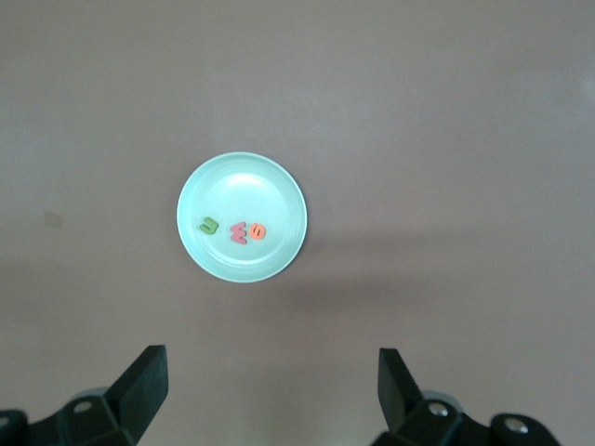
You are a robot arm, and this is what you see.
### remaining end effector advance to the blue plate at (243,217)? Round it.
About 41 cm

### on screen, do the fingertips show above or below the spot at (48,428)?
Above

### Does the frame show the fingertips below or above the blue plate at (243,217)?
Below

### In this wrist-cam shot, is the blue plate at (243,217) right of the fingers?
Nope

